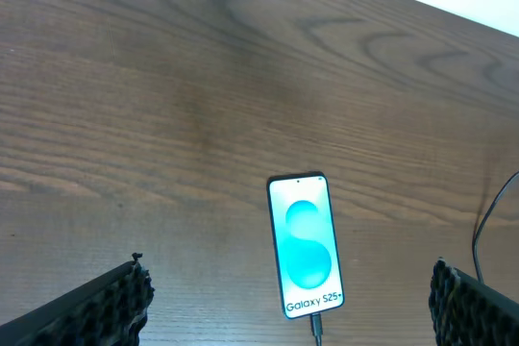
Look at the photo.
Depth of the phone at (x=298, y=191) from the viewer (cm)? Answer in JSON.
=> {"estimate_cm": 36.9}
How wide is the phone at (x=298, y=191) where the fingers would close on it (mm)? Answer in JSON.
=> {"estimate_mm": 75}
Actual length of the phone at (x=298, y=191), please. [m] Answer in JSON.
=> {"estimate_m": 0.160}
